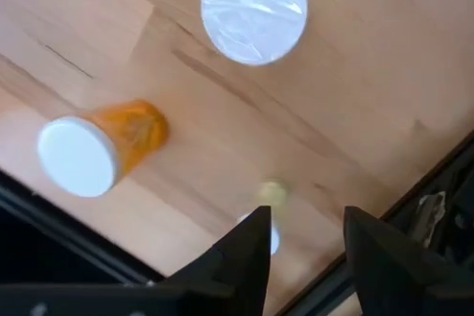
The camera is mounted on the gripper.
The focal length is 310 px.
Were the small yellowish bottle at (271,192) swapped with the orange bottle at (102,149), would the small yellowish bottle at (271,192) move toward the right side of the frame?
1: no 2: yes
1: no
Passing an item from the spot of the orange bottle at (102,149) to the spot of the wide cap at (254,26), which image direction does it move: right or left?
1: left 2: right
2: right
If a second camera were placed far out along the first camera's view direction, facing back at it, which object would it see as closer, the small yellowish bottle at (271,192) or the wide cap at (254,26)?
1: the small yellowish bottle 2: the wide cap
1: the small yellowish bottle
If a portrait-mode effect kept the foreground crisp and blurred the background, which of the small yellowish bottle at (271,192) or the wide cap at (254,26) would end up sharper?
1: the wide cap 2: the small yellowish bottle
1: the wide cap
